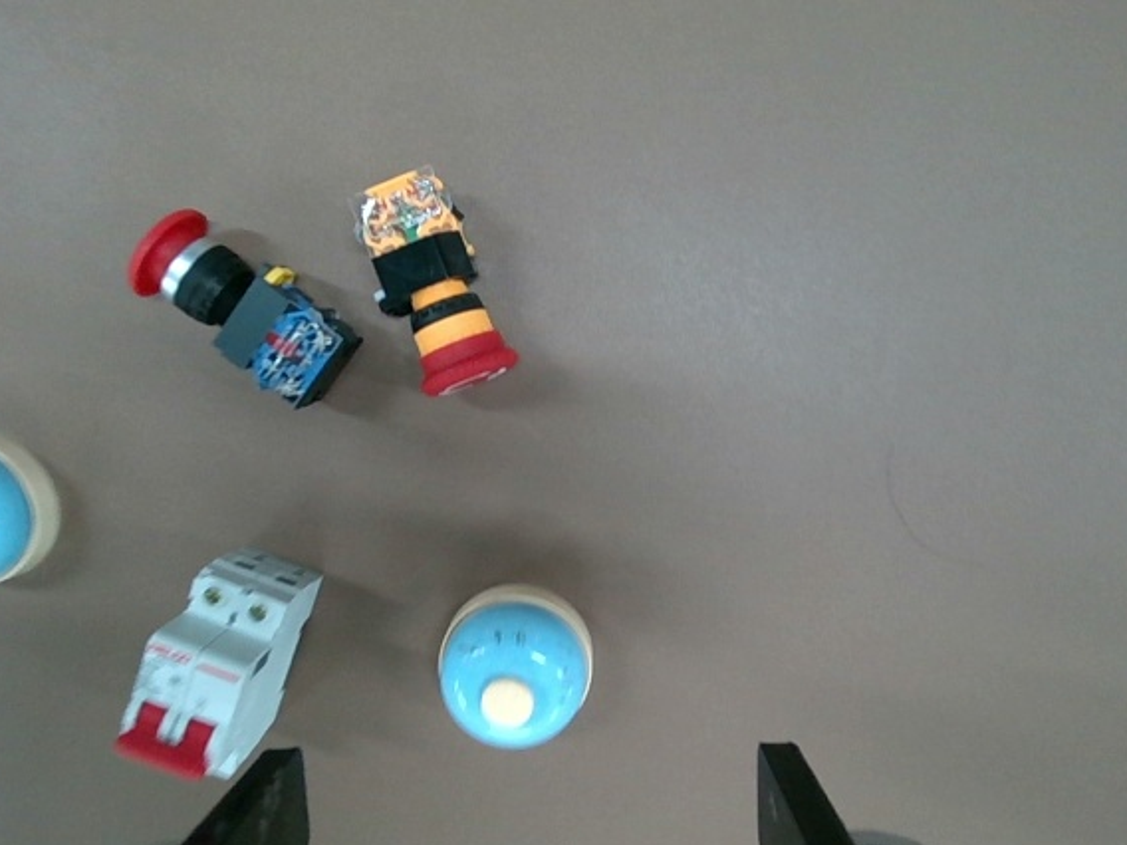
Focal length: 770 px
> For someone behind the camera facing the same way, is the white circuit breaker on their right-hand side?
no
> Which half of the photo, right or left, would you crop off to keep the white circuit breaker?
right
